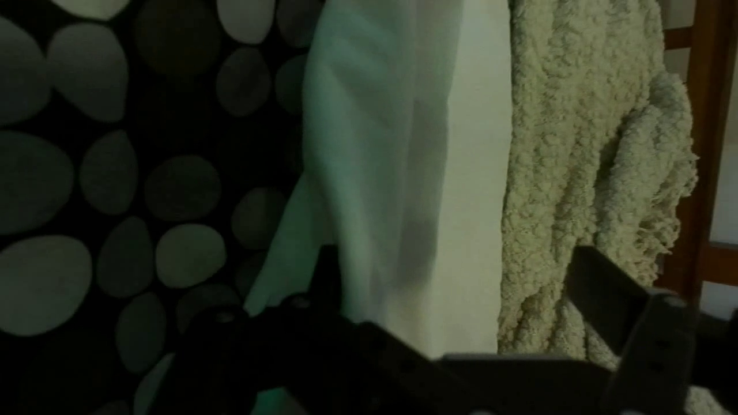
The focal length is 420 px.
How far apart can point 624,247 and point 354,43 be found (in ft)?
1.393

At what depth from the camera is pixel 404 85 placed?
16.3 cm

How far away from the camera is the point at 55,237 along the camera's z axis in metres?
0.120

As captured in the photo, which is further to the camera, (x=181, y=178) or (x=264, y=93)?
(x=264, y=93)

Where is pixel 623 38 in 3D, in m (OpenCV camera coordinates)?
(0.295, -0.201, 0.498)

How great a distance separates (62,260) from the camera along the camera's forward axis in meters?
0.123

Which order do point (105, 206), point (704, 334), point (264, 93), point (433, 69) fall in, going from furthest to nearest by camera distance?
1. point (433, 69)
2. point (264, 93)
3. point (105, 206)
4. point (704, 334)

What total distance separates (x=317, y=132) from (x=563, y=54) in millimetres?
318

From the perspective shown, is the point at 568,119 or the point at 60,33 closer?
the point at 60,33

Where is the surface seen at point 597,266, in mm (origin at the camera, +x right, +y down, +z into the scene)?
(74, 19, 139)

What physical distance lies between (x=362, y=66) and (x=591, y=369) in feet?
0.410

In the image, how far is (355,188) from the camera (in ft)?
0.523

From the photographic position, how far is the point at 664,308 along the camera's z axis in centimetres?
11.0

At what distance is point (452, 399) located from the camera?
72 millimetres

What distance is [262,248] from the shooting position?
7.48 inches

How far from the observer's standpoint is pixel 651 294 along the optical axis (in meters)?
0.120

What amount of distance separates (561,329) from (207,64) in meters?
0.368

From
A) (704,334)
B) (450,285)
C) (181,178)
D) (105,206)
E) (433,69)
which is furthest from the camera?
(450,285)

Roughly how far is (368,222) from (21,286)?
105mm

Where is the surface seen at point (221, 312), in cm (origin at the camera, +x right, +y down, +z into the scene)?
(-3.8, 2.6, 10.6)

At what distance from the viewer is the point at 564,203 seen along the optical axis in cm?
42.0

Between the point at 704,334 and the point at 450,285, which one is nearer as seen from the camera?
the point at 704,334

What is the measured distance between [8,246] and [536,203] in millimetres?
343
